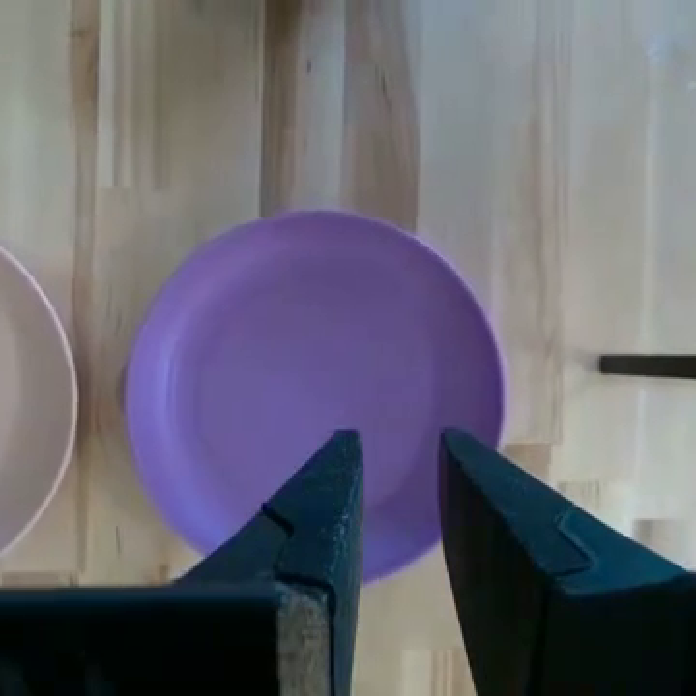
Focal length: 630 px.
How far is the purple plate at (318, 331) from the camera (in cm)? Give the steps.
True size: about 19.5 cm
Edge pixels: (133, 359), (501, 420)
Size in the image = sqrt((501 - 133)^2 + (420 - 359)^2) = 373 px
Distance from the camera = focal length * true size / size in the image = 630 * 19.5 / 373 = 32.9 cm
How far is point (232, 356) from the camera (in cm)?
34.1
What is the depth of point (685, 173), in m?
0.368
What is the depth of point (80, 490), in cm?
33.9
